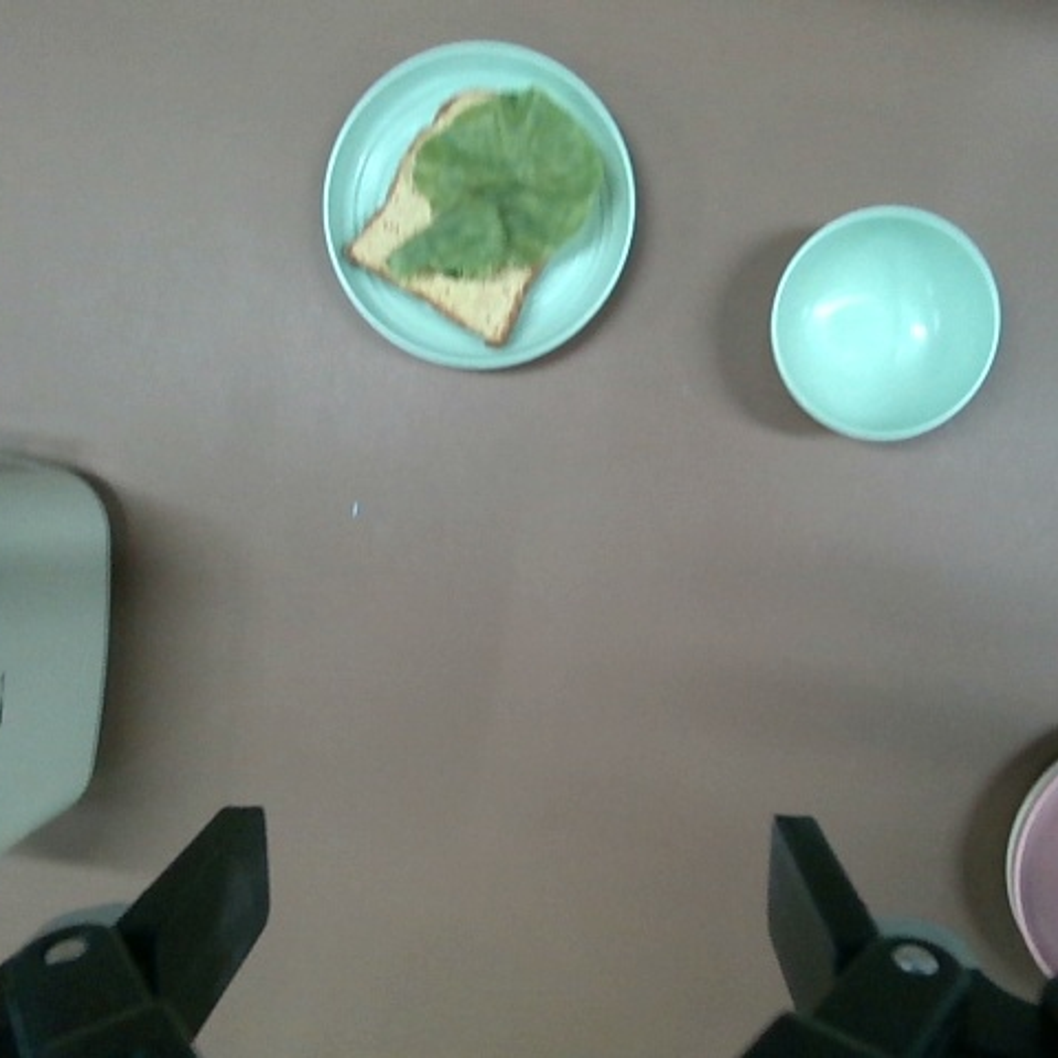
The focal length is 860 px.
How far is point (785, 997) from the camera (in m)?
0.602
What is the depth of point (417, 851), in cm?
60.4
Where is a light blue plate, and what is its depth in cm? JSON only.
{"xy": [402, 100], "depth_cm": 54.5}
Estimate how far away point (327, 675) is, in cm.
59.5
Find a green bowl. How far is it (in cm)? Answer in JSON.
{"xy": [887, 318], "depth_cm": 54.5}
